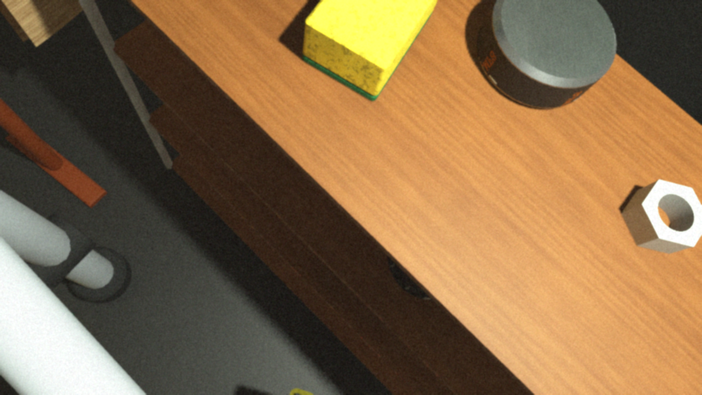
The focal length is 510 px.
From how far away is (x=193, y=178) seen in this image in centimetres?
74.7

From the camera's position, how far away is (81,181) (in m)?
0.72

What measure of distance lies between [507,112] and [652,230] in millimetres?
114

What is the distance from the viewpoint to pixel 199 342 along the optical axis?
683 mm

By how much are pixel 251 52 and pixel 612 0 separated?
2172mm

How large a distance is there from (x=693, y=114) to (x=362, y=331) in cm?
192.7

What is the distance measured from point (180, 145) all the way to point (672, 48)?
2107mm

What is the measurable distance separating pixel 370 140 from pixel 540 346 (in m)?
0.16

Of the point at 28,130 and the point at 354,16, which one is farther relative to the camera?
the point at 28,130

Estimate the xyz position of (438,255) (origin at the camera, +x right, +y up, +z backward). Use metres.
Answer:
(0.052, -0.034, -0.303)

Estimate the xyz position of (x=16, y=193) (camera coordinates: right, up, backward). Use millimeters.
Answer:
(-465, 5, -711)

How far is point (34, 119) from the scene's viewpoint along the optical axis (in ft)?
2.46

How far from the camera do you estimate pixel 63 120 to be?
754mm

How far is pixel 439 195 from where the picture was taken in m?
0.32

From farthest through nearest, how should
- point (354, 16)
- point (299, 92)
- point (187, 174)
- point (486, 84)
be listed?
point (187, 174) → point (486, 84) → point (299, 92) → point (354, 16)

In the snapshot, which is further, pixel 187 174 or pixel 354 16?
pixel 187 174

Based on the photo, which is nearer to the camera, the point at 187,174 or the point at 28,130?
the point at 28,130

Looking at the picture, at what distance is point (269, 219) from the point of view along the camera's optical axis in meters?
0.59

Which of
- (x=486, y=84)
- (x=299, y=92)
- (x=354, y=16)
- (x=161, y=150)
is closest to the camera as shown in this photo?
(x=354, y=16)

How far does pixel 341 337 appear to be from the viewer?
2.313 feet

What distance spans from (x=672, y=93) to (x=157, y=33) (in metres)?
2.04

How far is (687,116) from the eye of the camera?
1.190 feet

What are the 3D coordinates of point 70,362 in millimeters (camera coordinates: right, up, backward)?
(-140, -83, -256)
